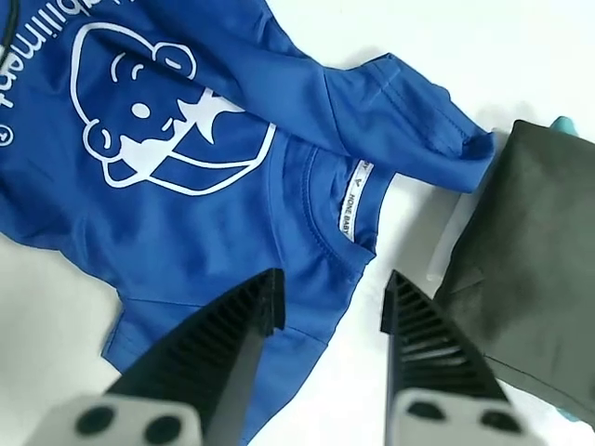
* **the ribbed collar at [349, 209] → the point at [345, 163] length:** 0.031 m
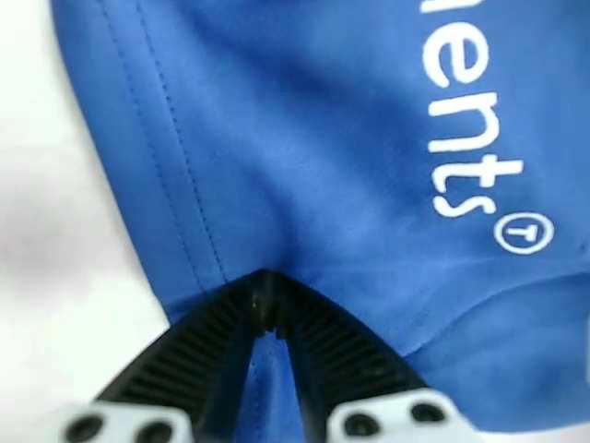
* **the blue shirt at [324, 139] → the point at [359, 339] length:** 0.049 m
